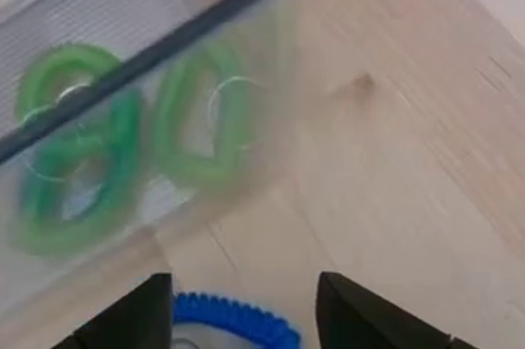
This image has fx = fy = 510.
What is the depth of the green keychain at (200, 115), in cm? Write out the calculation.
Physical span ≈ 3.7 cm
Opposite edges: (155, 115), (251, 115)
Apparent span = 251 - 155 = 96 px
Distance from the camera = focal length × physical span / apparent span = 510 × 3.7 / 96 = 19.7 cm
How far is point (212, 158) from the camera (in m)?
0.185
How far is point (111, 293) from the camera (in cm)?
17.9
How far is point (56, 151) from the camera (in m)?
0.196
